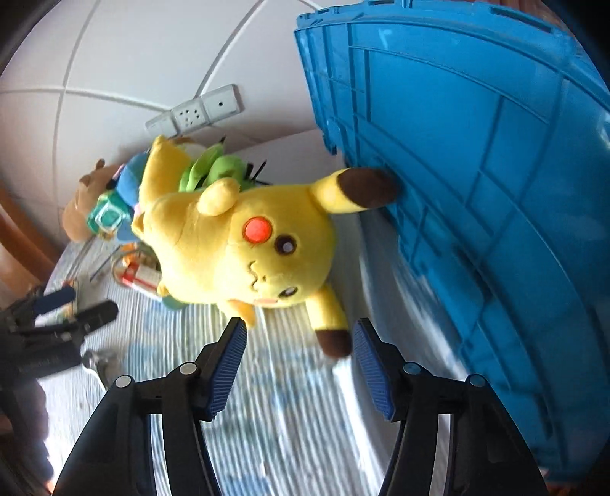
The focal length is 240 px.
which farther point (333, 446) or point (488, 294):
Point (333, 446).
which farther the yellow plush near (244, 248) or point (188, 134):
Point (188, 134).
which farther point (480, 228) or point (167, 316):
Point (167, 316).
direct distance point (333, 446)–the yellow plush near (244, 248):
22.9 centimetres.
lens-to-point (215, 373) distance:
7.1 centimetres.
